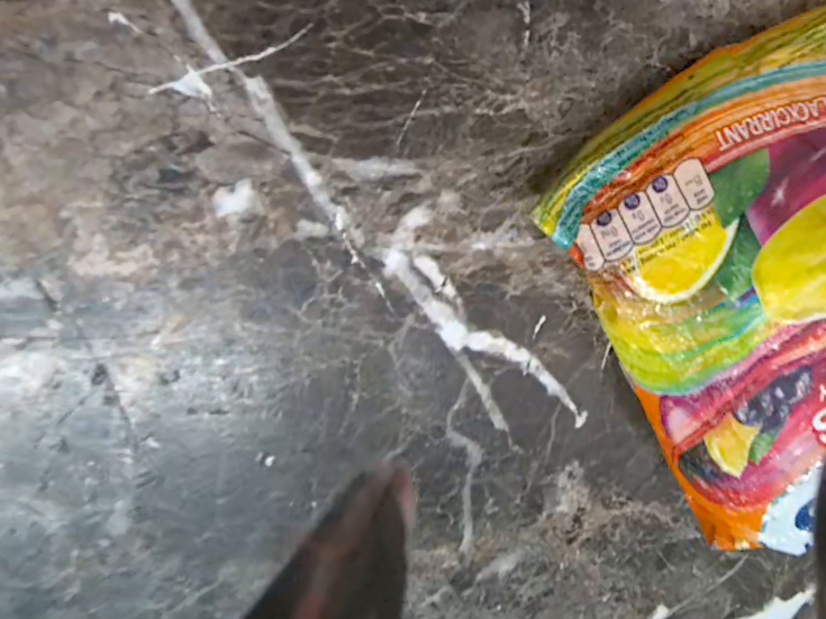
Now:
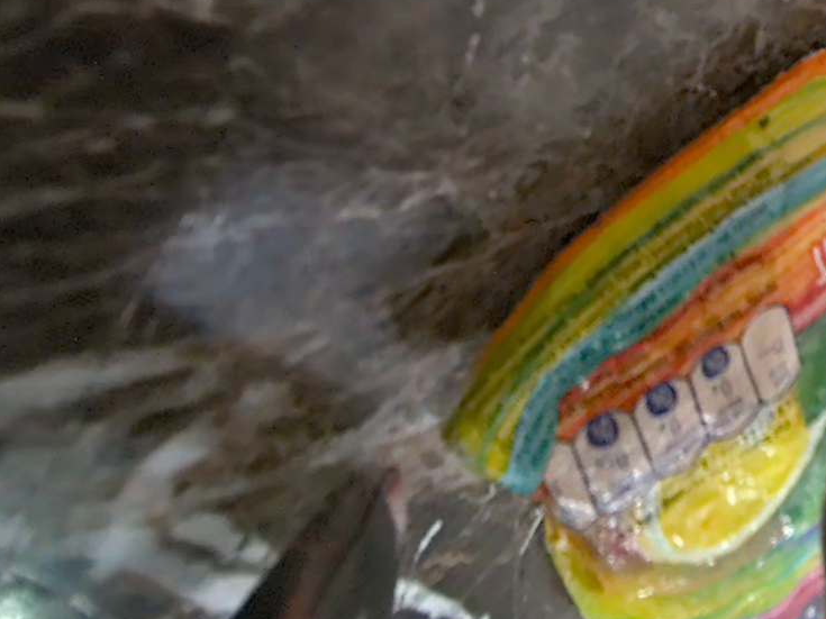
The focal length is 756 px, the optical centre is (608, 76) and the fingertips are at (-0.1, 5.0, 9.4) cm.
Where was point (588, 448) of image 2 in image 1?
[597, 226]
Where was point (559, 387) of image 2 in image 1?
[581, 197]
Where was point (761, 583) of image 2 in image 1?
[721, 335]
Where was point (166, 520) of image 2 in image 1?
[411, 254]
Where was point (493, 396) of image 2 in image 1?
[550, 203]
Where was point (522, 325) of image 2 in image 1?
[563, 176]
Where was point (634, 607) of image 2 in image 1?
[639, 335]
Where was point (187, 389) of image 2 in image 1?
[419, 184]
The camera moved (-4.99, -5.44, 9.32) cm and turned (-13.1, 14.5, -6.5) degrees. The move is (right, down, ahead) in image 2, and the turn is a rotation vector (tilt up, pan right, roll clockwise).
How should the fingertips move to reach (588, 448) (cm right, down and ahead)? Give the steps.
Match in image 1: (597, 226)
Lens distortion: small
Without the rotation = (597, 226) rotated by (13.1, -14.5, 6.5) degrees = (395, 40)
Disparity in y = 40 − 448 = -408 px
Pixels from centre = 40 − 76 = -36 px
Depth = (focal length × move down − pixels from centre × move ahead) ÷ disparity = (756 × (-5.44) − (-36) × 9.32) ÷ (-408) = (-4112.64 − (-335.52)) ÷ (-408) = -3777.12 ÷ (-408) = 9.3 cm
Right of the camera ≈ -0.2 cm
Down from the camera ≈ 4.3 cm
Offset = (right, down, depth) − fingertips = (-0.2, 4.3, 9.3) − (-0.1, 5.0, 9.4) = (-0.1, -0.7, -0.1) cm
Is that point where the fingertips would close? yes
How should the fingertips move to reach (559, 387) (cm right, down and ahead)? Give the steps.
Match in image 1: (581, 197)
Lens distortion: small
Without the rotation = (581, 197) rotated by (13.1, -14.5, 6.5) degrees = (380, 9)
Disparity in y = 9 − 387 = -378 px
Pixels from centre = 9 − 76 = -67 px
Depth = (focal length × move down − pixels from centre × move ahead) ÷ disparity = (756 × (-5.44) − (-67) × 9.32) ÷ (-378) = (-4112.64 − (-624.44)) ÷ (-378) = -3488.2 ÷ (-378) = 9.2 cm
Right of the camera ≈ -0.6 cm
Down from the camera ≈ 3.6 cm
Offset = (right, down, depth) − fingertips = (-0.6, 3.6, 9.2) − (-0.1, 5.0, 9.4) = (-0.5, -1.4, -0.2) cm
Is that point where the fingertips would close? maybe
